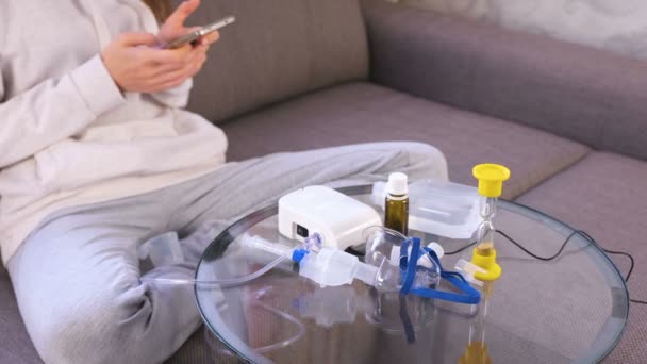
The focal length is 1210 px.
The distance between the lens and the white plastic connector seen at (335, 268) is 4.4 ft.
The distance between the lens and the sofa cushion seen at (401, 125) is 6.8 ft.
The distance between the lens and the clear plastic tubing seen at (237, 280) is 4.5 ft.
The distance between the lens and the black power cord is 4.7 ft.
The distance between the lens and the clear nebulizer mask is 4.2 ft.
